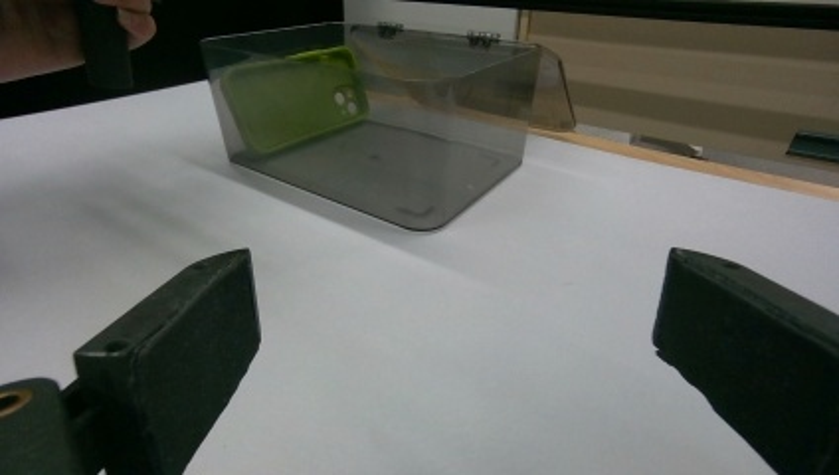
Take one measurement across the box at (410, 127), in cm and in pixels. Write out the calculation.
True size ≈ 25.4 cm
Edges: (215, 107), (524, 140)
Size in the image = sqrt((524 - 215)^2 + (140 - 107)^2) = 311 px
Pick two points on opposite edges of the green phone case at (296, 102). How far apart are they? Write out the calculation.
True size ≈ 5.4 cm
Edges: (283, 58), (308, 139)
Size in the image = sqrt((308 - 283)^2 + (139 - 58)^2) = 85 px
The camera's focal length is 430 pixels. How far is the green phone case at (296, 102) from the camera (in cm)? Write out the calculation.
Distance from the camera = focal length * true size / size in the image = 430 * 5.4 / 85 = 27.3 cm
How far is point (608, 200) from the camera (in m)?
0.328
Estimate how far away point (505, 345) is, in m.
0.204
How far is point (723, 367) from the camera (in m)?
0.079
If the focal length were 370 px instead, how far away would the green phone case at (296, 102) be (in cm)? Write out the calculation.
Distance from the camera = focal length * true size / size in the image = 370 * 5.4 / 85 = 23.5 cm
